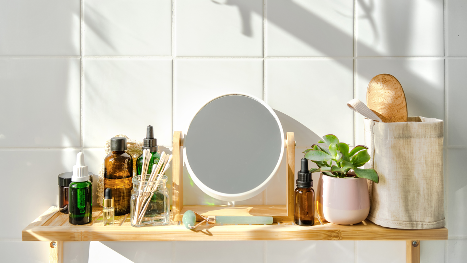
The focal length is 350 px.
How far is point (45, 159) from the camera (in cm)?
56.5
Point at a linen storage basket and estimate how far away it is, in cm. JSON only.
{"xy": [406, 172], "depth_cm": 45.1}
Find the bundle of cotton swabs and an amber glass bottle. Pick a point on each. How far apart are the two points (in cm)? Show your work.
Bundle of cotton swabs: pixel (151, 183), depth ~ 47.0 cm
Amber glass bottle: pixel (118, 174), depth ~ 50.7 cm
Offset in the image plane ~ 5.5 cm
Depth offset = 50.7 - 47.0 = 3.7 cm
Total distance = sqrt(offset in the image plane**2 + depth offset**2) = sqrt(5.5**2 + 3.7**2) = 6.6 cm
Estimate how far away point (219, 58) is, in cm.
55.8
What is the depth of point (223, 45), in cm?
55.7
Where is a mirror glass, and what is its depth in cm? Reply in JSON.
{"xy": [234, 147], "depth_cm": 50.9}
